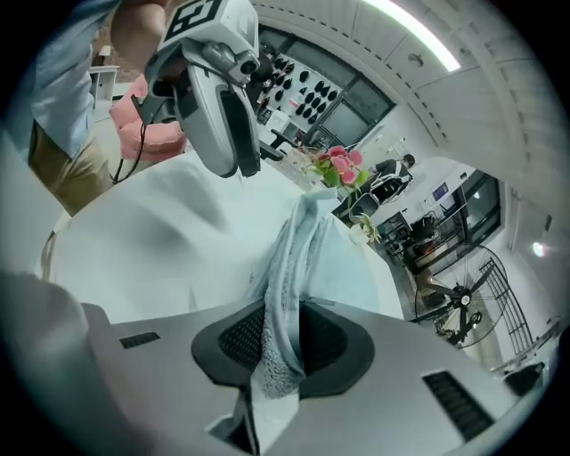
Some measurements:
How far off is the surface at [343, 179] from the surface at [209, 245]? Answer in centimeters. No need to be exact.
23
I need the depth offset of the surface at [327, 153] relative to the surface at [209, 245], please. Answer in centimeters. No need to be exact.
11
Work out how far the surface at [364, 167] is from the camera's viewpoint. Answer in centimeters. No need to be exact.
205
